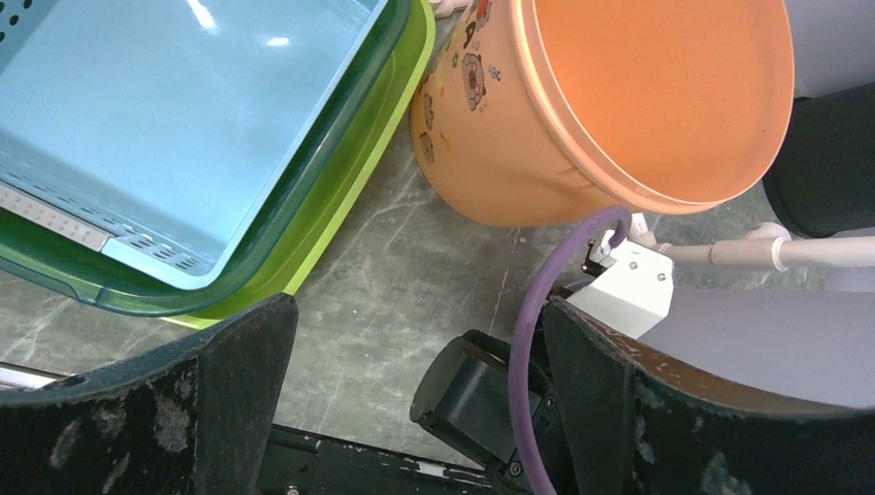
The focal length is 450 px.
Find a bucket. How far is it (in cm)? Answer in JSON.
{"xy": [596, 103], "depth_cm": 47.8}
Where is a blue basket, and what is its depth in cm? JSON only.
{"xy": [165, 95], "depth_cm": 35.2}
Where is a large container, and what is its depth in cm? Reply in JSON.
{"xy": [40, 257], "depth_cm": 27.1}
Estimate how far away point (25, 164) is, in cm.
32.0
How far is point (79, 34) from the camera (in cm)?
33.1
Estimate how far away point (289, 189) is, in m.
0.327
